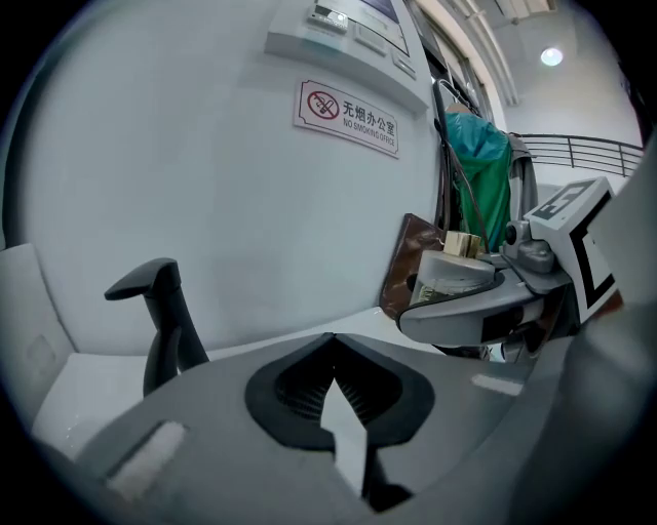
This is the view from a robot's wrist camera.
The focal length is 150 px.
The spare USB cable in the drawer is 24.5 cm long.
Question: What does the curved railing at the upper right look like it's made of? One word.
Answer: Metal

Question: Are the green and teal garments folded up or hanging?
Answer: They're hanging up.

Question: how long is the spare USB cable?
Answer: 24.5 cm

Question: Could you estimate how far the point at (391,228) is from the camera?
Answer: approximately 34cm

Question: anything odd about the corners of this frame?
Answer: yes, dark fisheye vignetting

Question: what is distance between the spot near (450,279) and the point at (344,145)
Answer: approximately 28cm

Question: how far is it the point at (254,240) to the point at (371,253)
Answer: approximately 23cm

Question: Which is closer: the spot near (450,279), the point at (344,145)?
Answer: the spot near (450,279)

